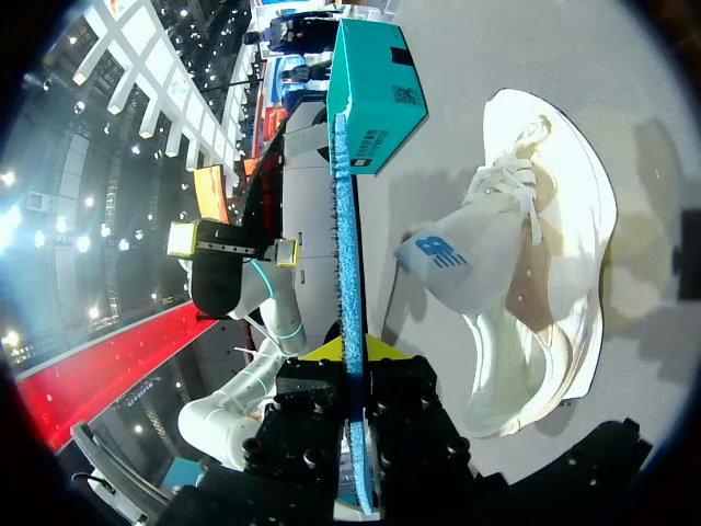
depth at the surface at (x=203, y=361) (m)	5.01
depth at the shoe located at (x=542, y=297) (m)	0.09
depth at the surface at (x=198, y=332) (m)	4.79
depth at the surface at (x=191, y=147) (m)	4.65
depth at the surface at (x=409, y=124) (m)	0.39
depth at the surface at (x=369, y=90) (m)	0.33
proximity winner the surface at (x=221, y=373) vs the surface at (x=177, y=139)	surface at (x=177, y=139)
